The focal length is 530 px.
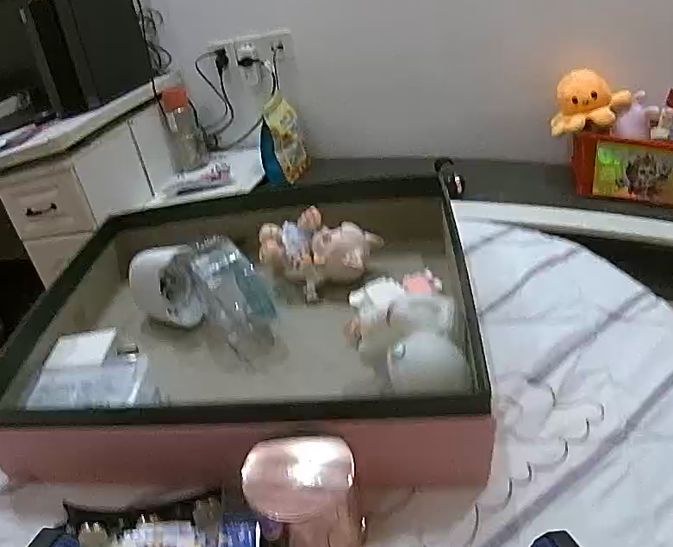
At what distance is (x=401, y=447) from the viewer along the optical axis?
0.213 m

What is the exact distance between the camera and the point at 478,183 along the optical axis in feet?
4.071

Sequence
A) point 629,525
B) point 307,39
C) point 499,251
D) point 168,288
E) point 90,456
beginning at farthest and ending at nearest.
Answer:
point 307,39, point 499,251, point 168,288, point 90,456, point 629,525

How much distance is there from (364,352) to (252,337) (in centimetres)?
9.7

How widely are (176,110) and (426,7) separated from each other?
72.0cm

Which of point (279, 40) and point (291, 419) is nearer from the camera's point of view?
point (291, 419)

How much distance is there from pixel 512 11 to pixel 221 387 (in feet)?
4.013

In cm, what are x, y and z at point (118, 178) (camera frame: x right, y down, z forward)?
(-53.8, -25.9, 125.3)

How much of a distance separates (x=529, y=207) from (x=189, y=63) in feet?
3.343

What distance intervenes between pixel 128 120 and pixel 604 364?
4.265 ft

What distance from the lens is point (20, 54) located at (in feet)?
4.439

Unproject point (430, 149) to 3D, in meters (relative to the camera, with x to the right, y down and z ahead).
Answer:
(0.254, -0.342, 1.410)

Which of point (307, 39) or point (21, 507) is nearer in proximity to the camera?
point (21, 507)

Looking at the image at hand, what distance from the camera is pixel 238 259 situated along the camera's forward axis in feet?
1.058

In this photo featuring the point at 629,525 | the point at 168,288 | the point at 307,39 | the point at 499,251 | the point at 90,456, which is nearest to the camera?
the point at 629,525

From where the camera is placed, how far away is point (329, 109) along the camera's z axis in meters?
1.428

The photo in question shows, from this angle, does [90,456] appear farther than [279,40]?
No

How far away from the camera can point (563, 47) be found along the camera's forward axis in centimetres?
115.5

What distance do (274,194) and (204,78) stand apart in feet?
3.977

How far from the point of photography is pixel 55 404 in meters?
0.261

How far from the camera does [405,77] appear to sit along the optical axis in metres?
1.321

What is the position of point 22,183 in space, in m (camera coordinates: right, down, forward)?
(-0.757, -0.258, 1.139)

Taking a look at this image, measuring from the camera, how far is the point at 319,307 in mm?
353
